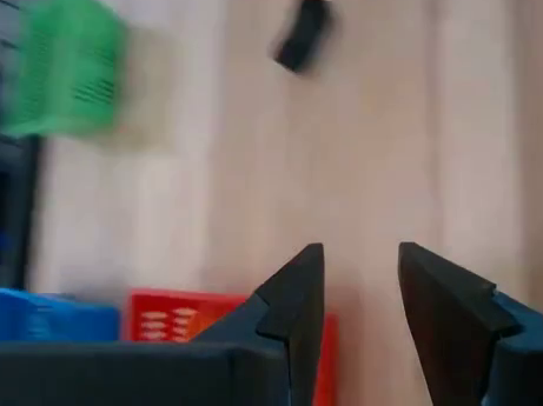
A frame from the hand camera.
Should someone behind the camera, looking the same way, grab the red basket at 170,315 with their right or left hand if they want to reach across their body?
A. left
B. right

B

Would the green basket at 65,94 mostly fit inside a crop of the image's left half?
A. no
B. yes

B

